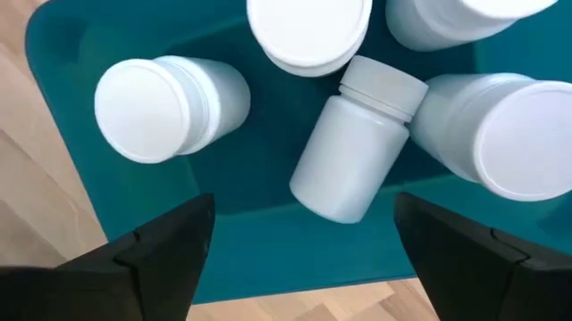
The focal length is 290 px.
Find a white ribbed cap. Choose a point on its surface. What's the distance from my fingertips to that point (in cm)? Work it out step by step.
Where the fingertips would meet: at (312, 207), depth ≈ 10.9 cm
White ribbed cap: at (382, 83), depth ≈ 11.9 cm
Forward = object depth - fingertip depth = 11.9 - 10.9 = 1.0 cm
Right of the fingertips ≈ 2.9 cm
Down from the fingertips ≈ -4.9 cm
Distance = √(forward² + right² + down²) = √(1.0² + 2.9² + (-4.9)²) = 5.8 cm
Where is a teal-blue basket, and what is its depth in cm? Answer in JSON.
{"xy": [149, 27], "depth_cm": 15.3}
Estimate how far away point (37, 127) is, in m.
0.190
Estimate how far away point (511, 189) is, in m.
0.086
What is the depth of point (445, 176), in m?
0.157
